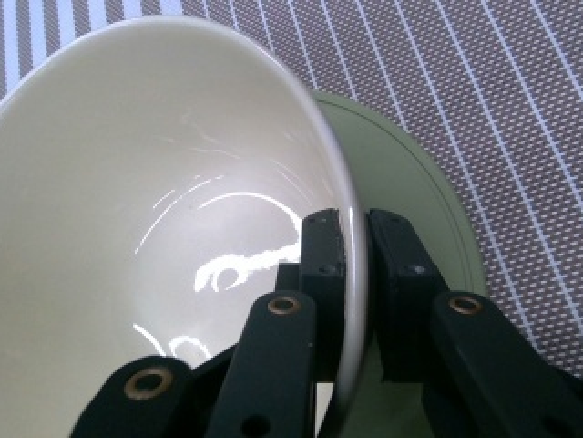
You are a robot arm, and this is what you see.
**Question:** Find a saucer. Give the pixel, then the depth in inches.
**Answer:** (x=409, y=172), 5 inches

